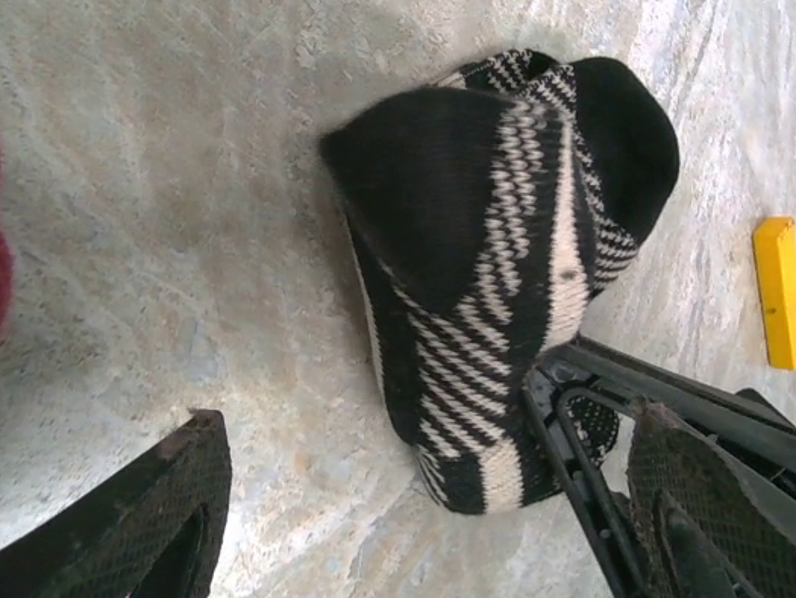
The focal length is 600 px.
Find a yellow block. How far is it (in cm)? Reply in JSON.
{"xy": [777, 242], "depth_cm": 34.1}
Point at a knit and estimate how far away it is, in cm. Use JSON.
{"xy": [504, 187], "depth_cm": 12.2}
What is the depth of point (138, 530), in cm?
6.7
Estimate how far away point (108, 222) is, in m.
0.115
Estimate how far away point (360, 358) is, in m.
0.157
